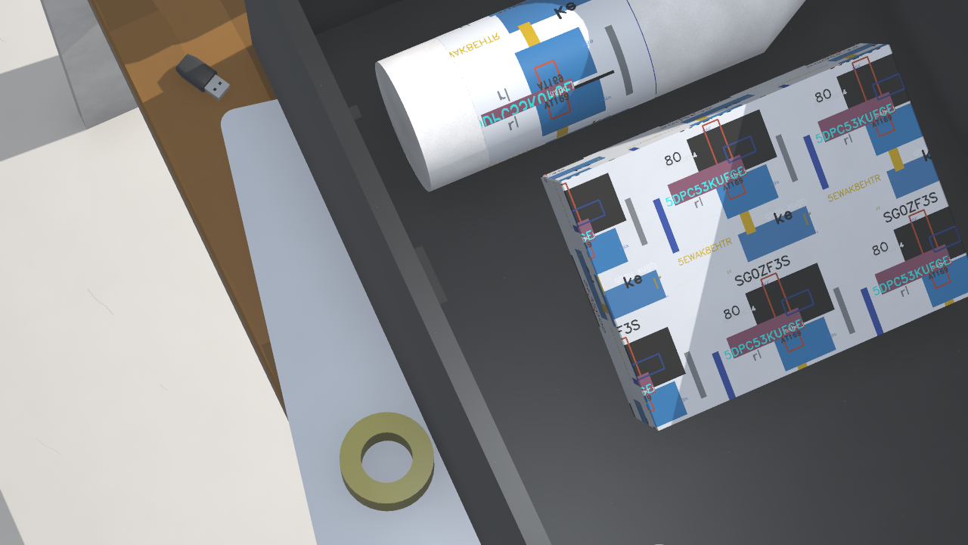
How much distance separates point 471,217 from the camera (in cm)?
184.5

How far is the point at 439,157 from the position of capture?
178.5 cm

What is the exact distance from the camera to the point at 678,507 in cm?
178.4

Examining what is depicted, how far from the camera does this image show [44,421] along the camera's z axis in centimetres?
245.9

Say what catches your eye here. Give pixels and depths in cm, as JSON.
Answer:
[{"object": "box", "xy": [760, 234], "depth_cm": 174.5}, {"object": "plug", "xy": [202, 76], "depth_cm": 186.8}]

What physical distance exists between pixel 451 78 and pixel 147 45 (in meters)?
0.23

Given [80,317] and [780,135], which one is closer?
[780,135]

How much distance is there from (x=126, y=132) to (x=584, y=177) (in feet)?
2.97

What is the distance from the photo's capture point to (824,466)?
1.79m

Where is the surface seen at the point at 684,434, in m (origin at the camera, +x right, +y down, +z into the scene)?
(0.124, 0.100, 1.799)

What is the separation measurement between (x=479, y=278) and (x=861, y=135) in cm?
25.9

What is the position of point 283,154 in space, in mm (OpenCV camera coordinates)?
(-128, -76, 1861)

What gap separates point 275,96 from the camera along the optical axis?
6.151 ft

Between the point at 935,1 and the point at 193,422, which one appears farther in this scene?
the point at 193,422

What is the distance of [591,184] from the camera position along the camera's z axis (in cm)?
172.3

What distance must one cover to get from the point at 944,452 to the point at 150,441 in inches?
34.24

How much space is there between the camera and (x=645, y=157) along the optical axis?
5.669ft

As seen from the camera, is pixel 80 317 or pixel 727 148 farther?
pixel 80 317
